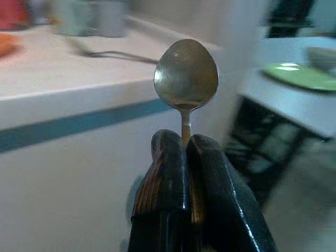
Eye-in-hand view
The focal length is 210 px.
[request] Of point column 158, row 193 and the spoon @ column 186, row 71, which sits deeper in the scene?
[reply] The spoon @ column 186, row 71 sits farther back.
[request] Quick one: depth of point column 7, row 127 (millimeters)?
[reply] Maybe 223 mm.
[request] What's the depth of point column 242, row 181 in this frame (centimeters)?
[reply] That's 6.6 cm.
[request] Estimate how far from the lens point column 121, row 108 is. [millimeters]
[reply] Point column 121, row 108 sits about 297 mm away.
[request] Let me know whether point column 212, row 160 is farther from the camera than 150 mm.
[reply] no
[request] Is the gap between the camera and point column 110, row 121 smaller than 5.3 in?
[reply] no
